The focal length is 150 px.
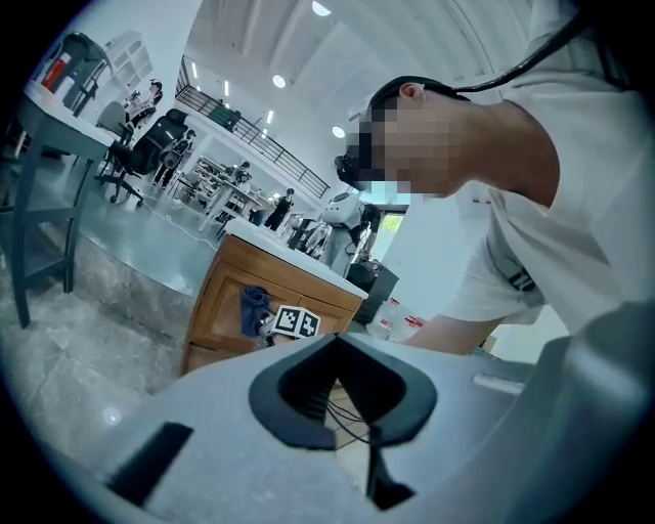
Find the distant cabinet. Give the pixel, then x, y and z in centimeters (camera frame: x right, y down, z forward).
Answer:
[230, 297], at (-28.8, 11.1, 39.3)

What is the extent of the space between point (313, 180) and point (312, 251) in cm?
361.5

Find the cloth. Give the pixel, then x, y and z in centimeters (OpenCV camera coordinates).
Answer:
(253, 307), at (-21.8, 13.8, 39.7)

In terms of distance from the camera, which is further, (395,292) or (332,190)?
(332,190)

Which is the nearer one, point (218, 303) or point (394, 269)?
point (218, 303)

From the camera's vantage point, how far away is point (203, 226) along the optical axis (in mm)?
1726

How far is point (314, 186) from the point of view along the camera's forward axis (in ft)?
22.05

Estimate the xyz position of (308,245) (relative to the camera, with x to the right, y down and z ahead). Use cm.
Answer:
(-75.7, -48.1, 525.9)

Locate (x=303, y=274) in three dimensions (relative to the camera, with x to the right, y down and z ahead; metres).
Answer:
(-0.088, 0.052, 0.494)

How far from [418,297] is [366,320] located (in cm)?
98.6

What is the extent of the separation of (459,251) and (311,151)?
6831mm

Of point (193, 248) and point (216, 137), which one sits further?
point (216, 137)

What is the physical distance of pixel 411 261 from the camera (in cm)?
270.7

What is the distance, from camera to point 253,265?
1.323 ft

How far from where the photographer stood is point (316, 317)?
365 millimetres

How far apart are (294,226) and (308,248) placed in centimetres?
140.5

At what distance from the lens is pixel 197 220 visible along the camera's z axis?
217.1 cm

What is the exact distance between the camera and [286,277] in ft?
1.52

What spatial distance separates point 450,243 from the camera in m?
2.27
